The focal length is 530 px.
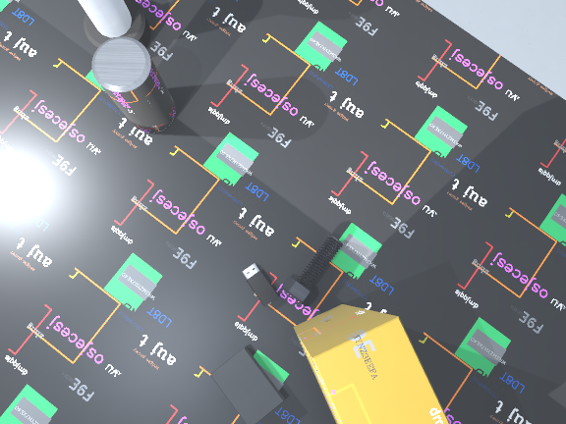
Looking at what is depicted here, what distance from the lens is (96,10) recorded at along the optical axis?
0.520 meters

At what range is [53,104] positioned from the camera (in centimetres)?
60.0

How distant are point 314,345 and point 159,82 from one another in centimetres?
30.0

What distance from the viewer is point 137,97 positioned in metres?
0.489

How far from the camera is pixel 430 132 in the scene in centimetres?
60.7

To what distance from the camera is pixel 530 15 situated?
1603 millimetres

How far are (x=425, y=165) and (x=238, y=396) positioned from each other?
324mm

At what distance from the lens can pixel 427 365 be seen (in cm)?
56.9

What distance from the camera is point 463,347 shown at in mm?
573

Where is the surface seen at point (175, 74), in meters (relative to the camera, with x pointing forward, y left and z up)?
(0.609, 0.125, 0.160)

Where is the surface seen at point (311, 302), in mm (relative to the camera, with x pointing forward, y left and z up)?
(559, -30, -96)

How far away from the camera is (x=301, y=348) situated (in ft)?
1.865

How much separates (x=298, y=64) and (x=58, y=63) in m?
0.278

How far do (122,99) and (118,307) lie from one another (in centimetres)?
22.5

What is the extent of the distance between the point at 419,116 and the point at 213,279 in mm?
299

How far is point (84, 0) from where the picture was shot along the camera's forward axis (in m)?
0.503

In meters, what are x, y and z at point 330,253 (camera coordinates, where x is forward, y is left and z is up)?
(0.559, -0.050, -0.044)
